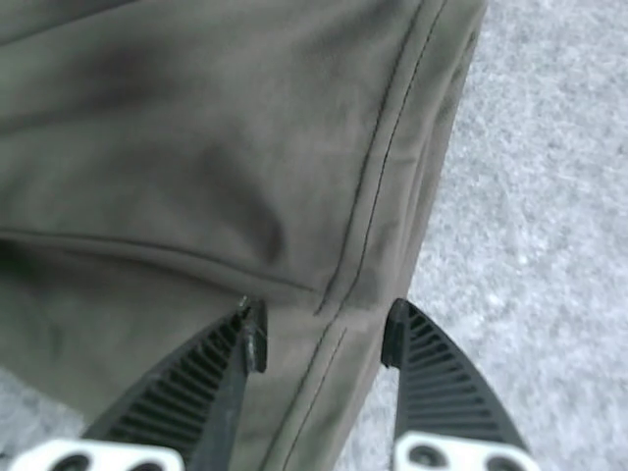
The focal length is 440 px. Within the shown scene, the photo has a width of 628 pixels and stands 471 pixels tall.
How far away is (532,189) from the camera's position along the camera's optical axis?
0.534 feet

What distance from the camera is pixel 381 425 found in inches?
5.95

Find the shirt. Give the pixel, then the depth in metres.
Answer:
[197, 147], 0.156 metres

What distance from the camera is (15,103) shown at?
0.515 feet

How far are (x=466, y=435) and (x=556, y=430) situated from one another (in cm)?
10.1

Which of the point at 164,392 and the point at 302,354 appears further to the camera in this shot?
the point at 302,354

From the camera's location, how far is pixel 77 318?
0.150 meters

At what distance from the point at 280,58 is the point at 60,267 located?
0.342 feet

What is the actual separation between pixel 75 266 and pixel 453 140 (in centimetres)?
13.9

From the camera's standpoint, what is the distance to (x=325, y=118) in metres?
0.157

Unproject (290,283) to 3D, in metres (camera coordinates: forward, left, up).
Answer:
(0.150, 0.005, -0.018)

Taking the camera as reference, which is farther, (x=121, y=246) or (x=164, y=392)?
(x=121, y=246)

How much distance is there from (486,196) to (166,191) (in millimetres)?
114

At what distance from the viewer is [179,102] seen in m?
0.157

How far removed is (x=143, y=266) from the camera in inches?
5.93

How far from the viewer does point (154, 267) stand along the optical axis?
5.93 inches

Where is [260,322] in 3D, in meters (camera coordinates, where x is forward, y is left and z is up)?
(0.119, 0.012, -0.024)
